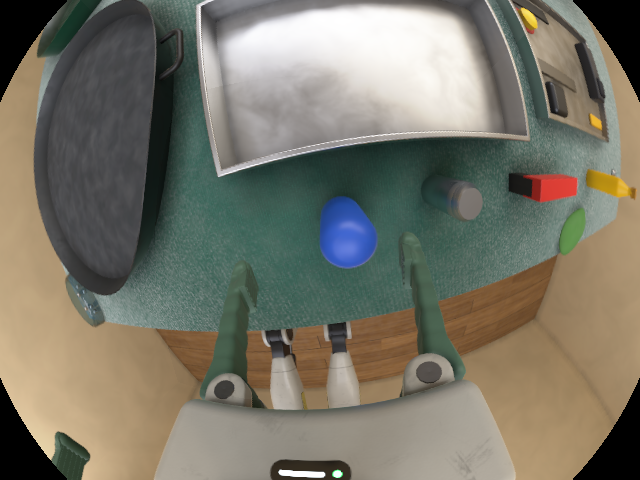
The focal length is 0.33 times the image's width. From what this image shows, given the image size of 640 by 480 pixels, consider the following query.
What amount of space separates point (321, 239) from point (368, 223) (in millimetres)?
44

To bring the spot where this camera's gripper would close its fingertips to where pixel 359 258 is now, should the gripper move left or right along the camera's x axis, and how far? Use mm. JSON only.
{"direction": "right", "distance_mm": 31}

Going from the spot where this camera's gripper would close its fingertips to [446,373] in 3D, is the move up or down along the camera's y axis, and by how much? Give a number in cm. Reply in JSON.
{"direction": "down", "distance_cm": 2.5}

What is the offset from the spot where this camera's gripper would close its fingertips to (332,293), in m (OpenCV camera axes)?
(0.015, 0.063, 0.142)

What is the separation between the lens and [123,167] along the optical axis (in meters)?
0.235

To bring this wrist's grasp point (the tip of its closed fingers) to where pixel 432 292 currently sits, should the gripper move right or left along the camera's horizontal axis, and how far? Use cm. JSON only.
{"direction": "right", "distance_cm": 5.4}

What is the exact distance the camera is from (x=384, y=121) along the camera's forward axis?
0.722 feet

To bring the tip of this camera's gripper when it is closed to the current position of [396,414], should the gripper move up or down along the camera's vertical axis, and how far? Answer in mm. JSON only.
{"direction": "down", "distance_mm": 25}

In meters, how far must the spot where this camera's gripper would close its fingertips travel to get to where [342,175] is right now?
0.129

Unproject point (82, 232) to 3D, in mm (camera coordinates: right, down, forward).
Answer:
(-599, -19, 281)

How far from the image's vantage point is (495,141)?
0.220 metres

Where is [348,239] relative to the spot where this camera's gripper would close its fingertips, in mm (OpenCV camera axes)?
(20, -20, 1)

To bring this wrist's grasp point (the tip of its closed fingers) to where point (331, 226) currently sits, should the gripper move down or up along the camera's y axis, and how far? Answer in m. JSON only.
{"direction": "up", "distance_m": 0.032}

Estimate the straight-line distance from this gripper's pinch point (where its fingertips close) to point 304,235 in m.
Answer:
0.113

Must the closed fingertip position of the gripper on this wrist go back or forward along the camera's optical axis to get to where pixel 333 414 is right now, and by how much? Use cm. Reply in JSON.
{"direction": "back", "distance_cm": 13.3}

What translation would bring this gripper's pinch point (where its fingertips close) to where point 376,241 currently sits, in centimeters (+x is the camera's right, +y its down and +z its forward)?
(4.7, -1.9, 1.2)

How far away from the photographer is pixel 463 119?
209 mm

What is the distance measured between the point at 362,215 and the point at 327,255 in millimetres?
48

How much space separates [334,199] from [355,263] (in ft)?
0.320

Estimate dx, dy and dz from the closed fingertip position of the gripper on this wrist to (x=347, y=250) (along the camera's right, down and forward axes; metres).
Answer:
(0.020, -0.011, 0.005)
